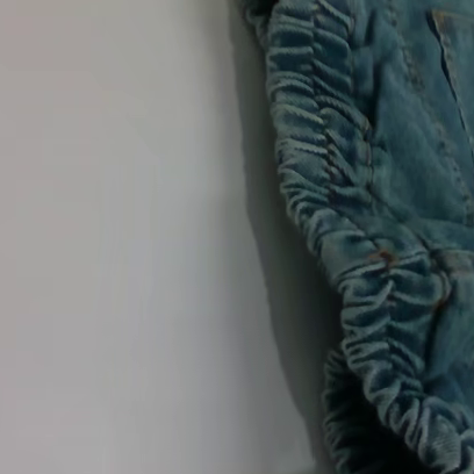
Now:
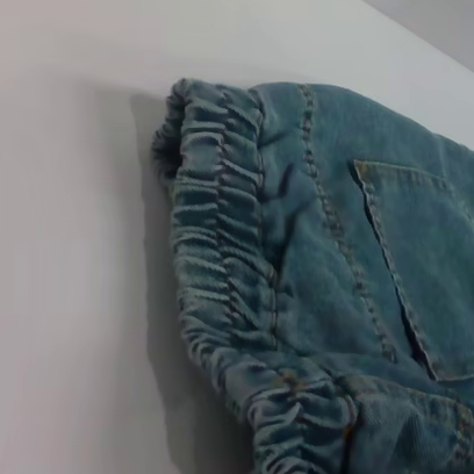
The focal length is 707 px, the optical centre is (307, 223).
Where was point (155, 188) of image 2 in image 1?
[241, 28]
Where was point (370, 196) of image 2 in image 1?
[446, 50]
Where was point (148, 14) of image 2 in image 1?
out of view
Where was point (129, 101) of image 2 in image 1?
out of view
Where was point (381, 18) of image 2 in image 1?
out of view
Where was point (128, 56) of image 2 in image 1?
out of view
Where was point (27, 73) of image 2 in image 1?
out of view
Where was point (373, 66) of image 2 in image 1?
out of view
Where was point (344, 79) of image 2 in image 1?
out of view
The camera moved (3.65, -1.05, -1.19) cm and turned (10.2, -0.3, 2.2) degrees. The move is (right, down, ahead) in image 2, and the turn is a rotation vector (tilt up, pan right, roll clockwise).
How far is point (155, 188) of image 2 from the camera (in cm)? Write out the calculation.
Same point in image 1: (241, 28)
Lens distortion: small
Without the rotation = (241, 28) rotated by (-10.2, 0.3, -2.2) degrees = (242, 161)
Parallax in x = 242 - 155 = 87 px
Pixels from centre = 242 - 307 = -65 px
Depth = (focal length × move right - pixels from centre × move ahead) / parallax = (707 × 3.65 - (-65) × (-1.19)) / 87 = (2580.55 - 77.35) / 87 = 2503.2 / 87 = 28.8 cm
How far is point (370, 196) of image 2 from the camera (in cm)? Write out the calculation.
Same point in image 1: (446, 50)
Lens distortion: small
Without the rotation = (446, 50) rotated by (-10.2, 0.3, -2.2) degrees = (442, 174)
Parallax in x = 442 - 370 = 72 px
Pixels from centre = 442 - 307 = 135 px
Depth = (focal length × move right - pixels from centre × move ahead) / parallax = (707 × 3.65 - 135 × (-1.19)) / 72 = (2580.55 - (-160.65)) / 72 = 2741.2 / 72 = 38.1 cm
